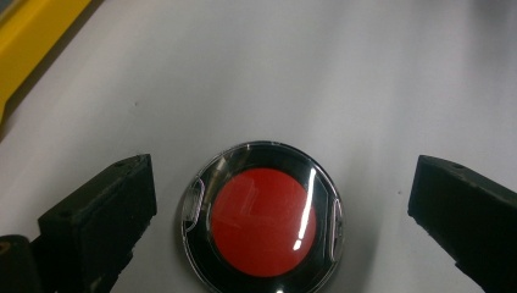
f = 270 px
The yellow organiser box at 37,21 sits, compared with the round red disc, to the left in the photo.
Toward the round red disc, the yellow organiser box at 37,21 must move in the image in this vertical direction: down.
